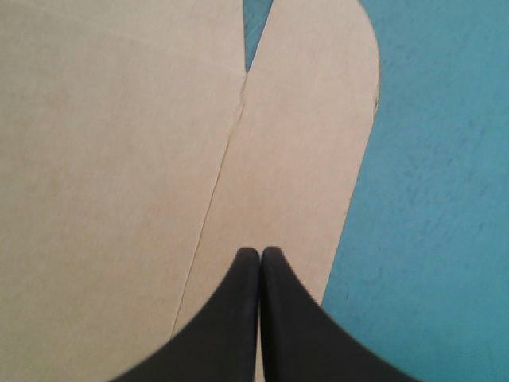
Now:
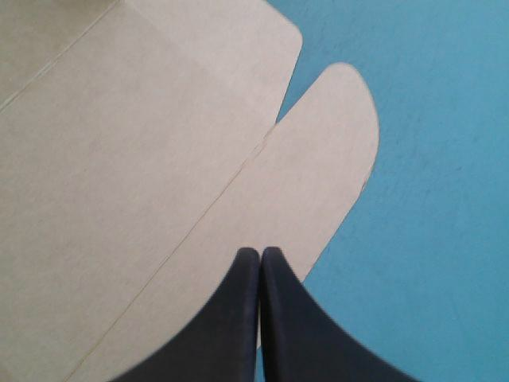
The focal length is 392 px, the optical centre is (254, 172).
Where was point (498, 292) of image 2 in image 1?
out of view
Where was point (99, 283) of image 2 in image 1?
[90, 343]
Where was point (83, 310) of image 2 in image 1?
[76, 370]
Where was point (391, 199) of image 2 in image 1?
[430, 240]
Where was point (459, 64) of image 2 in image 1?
out of view
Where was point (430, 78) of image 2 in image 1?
out of view
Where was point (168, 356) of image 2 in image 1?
on the gripper
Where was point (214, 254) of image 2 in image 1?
hidden
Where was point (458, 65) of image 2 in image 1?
out of view
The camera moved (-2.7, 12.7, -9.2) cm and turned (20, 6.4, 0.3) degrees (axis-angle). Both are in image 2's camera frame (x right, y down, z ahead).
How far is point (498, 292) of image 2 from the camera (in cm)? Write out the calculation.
Same point in image 1: out of view, so can't triangulate
Depth ~ 35.2 cm
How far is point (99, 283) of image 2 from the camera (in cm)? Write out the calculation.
Same point in image 1: (90, 343)
Lens distortion: small
With the camera's turn undone = (90, 343) rotated by (-20, -6.4, -0.3) degrees = (-18, 568)
Shift in y = 568 - 283 = 285 px
Pixels from centre = 568 - 172 = 396 px
Depth = (focal length * move down - pixels from centre * move ahead) / shift = (392 * 12.7 - 396 * (-9.2)) / 285 = (4978.4 - (-3643.2)) / 285 = 8621.6 / 285 = 30.3 cm
